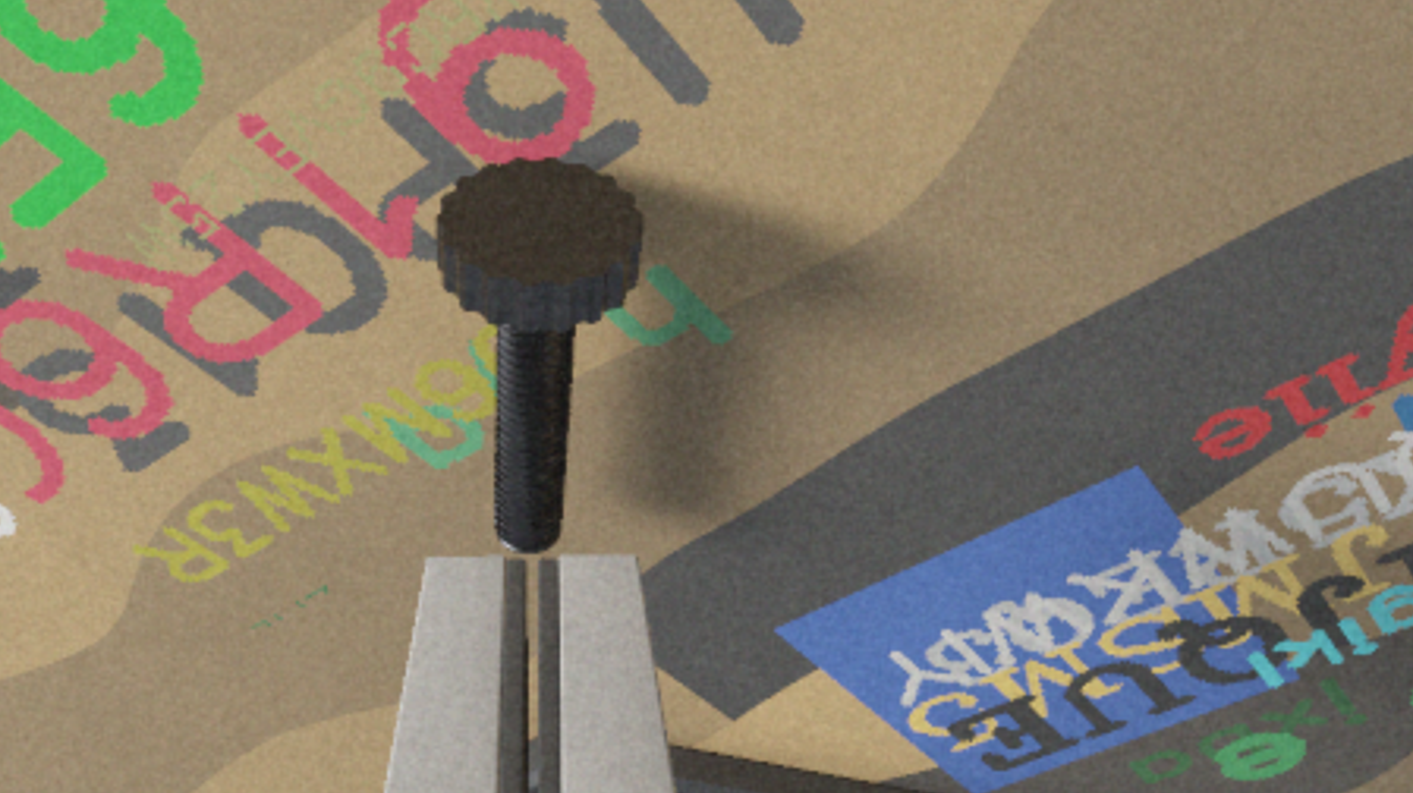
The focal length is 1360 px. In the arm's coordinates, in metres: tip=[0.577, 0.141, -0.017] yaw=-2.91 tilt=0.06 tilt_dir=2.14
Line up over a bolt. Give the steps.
Bolt: pixel (536, 275)
Spot straight below the gripper: (529, 375)
Gap right in the picture ≈ 0.001 m
Gap up in the picture ≈ 0.017 m
Picture right, in the arm's axes = (cos(yaw), sin(yaw)) = (cos(-2.91), sin(-2.91)) = (-0.973, -0.230)
Picture up, in the arm's axes = (-sin(yaw), cos(yaw)) = (0.230, -0.973)
Move = gap right × picture right + gap up × picture up = 0.001 × (-0.973, -0.230) + 0.017 × (0.230, -0.973) = (0.003, -0.017) m
Goal = tip + move = (0.577, 0.141) + (0.003, -0.017) = (0.580, 0.124) m
Length of the move = √(0.003² + (-0.017)²) = 0.017 m
Lined up to begin with (within 0.02 m)? 0.017 < 0.02, so yes
